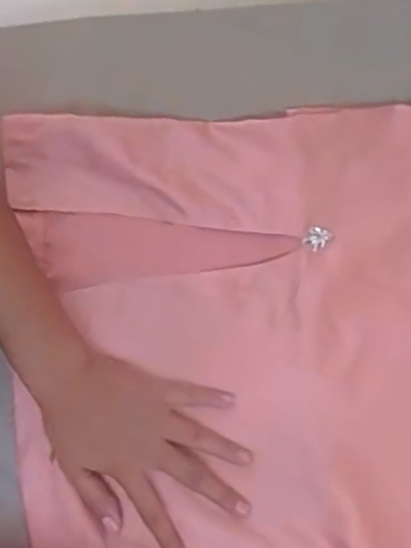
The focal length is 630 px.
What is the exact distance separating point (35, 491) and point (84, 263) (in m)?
0.181

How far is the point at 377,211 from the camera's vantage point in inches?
21.16

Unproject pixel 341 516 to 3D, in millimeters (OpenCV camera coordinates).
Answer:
(101, 182, 481)

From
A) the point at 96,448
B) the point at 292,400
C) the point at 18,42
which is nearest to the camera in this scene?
the point at 96,448

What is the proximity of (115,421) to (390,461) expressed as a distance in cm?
21.7

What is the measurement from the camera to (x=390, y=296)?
52.3 centimetres

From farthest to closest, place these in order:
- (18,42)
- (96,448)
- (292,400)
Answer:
(18,42) → (292,400) → (96,448)

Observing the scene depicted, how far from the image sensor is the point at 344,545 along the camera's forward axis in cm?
47.6

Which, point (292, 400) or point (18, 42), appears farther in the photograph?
point (18, 42)

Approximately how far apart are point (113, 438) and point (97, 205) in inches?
7.57

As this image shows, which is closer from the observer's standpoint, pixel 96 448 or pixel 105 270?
pixel 96 448

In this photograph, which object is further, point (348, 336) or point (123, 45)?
point (123, 45)

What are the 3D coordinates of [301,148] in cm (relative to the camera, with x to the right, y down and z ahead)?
(7.9, -10.6, 53.6)

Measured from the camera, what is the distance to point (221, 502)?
1.566 ft

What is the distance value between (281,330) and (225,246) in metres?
0.082

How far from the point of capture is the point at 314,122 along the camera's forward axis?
1.775ft

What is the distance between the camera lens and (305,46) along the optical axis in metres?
0.579

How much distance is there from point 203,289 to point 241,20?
0.834ft

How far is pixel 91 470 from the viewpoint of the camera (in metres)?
0.467

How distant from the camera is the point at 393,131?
546 millimetres

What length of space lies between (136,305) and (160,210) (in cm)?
8.1

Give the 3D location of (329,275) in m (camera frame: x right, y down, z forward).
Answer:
(0.100, 0.001, 0.523)

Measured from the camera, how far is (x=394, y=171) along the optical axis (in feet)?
1.786
